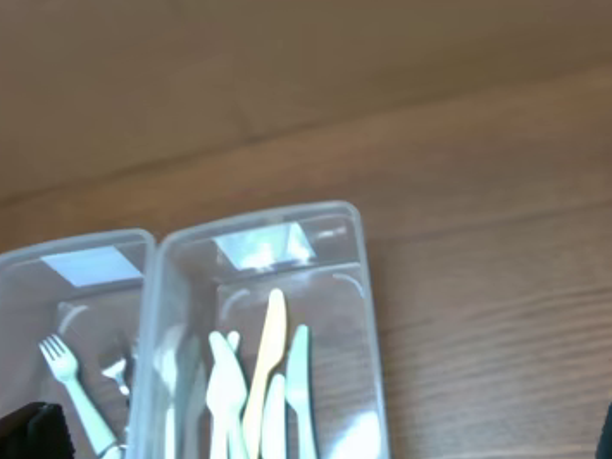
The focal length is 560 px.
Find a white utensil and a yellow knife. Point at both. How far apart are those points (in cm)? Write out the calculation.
White utensil: pixel (62, 361), depth ~ 57.6 cm
Yellow knife: pixel (273, 340), depth ~ 52.7 cm
Offset across the image ~ 22.5 cm
Depth offset = 57.6 - 52.7 = 4.9 cm
Distance = sqrt(offset across the image**2 + depth offset**2) = sqrt(22.5**2 + 4.9**2) = 23.0 cm
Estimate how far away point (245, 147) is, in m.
0.670
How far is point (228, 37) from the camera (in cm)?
54.0
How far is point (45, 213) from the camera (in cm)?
70.3
